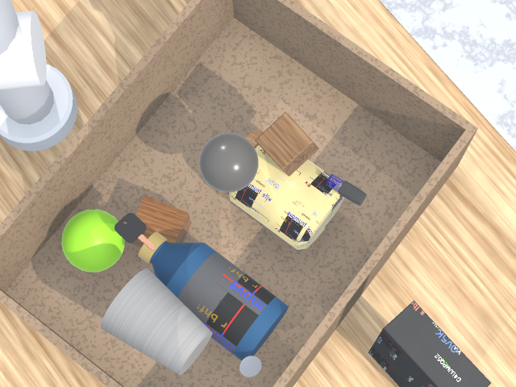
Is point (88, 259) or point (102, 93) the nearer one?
point (88, 259)

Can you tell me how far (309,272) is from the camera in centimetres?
110.2

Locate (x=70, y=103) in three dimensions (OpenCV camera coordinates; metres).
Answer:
(-0.196, -0.094, 1.125)

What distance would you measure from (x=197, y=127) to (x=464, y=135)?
0.291 metres

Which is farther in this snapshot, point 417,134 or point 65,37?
point 65,37

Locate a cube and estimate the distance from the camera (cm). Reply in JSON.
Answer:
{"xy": [287, 144], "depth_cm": 101.2}

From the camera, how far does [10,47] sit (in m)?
0.970

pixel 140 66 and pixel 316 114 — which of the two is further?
pixel 316 114

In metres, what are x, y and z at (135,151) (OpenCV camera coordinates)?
(-0.130, -0.045, 1.141)

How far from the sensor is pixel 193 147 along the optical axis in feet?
3.745

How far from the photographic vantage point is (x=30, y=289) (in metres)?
1.103

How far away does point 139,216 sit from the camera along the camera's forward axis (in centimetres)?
107.8

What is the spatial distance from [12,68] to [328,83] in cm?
34.9

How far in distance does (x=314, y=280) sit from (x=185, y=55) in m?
0.269

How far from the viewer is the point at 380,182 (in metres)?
1.127

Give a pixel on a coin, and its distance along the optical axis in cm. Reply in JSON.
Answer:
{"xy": [250, 366], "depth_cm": 101.0}

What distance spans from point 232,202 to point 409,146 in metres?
0.196

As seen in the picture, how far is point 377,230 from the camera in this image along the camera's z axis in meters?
1.113

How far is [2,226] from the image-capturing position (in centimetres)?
100.0
